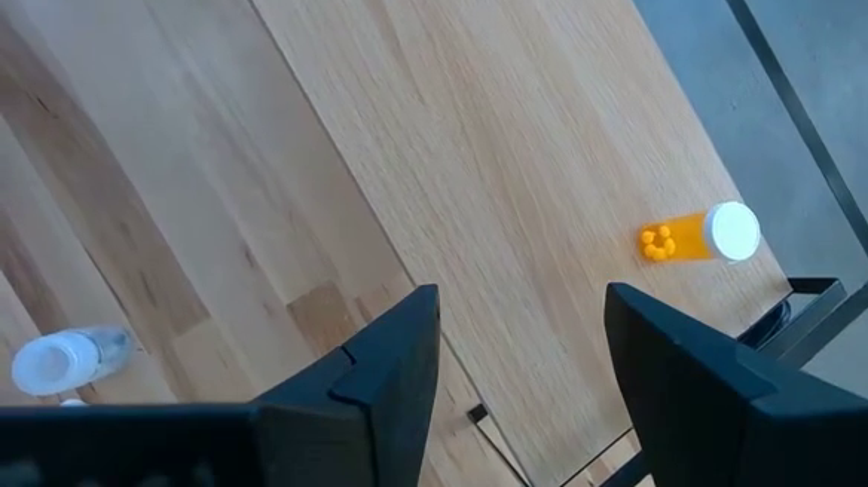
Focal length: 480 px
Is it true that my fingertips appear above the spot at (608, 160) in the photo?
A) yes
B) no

B

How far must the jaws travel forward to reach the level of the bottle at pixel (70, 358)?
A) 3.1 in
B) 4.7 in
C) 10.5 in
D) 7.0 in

B

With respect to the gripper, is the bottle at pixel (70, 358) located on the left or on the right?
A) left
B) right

A

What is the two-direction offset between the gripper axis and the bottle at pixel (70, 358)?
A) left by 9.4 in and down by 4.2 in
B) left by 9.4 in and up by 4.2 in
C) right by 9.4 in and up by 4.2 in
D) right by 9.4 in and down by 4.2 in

A

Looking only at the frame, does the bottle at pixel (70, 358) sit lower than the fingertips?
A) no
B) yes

B

